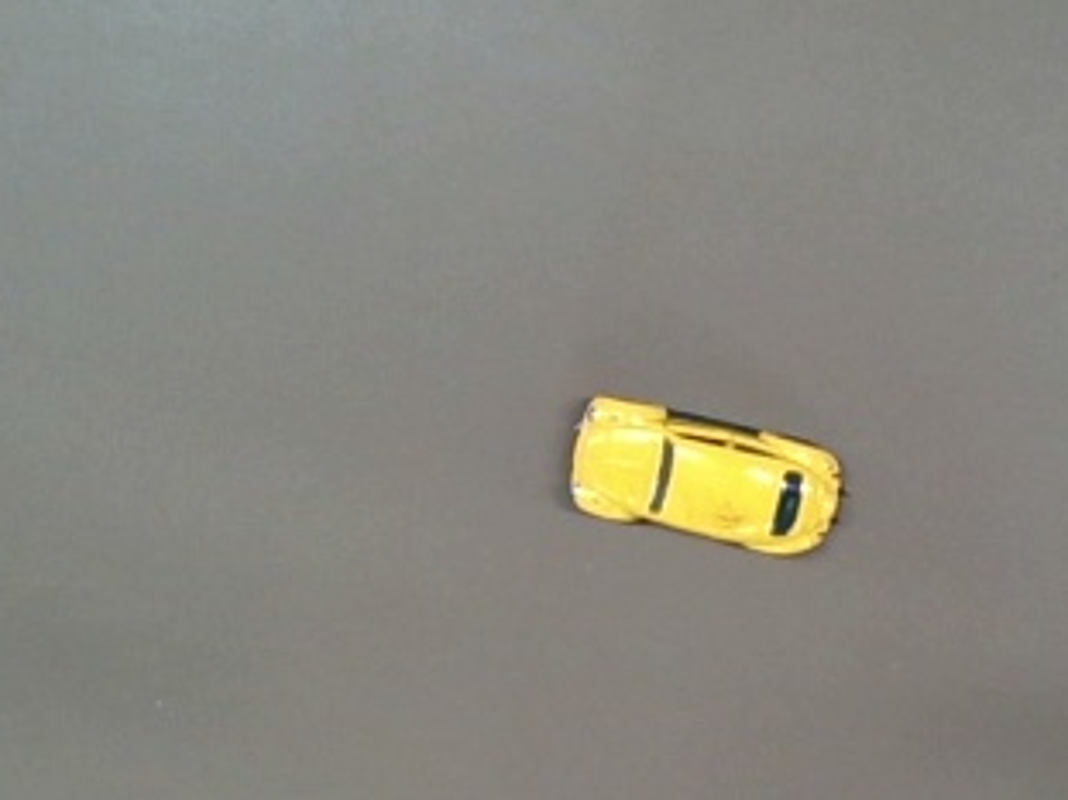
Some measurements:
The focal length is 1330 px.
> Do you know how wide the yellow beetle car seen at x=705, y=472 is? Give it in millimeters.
About 43 millimeters.
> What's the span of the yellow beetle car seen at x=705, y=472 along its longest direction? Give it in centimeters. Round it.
About 11 centimeters.
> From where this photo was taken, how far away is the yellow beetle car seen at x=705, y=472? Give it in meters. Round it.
About 0.51 meters.
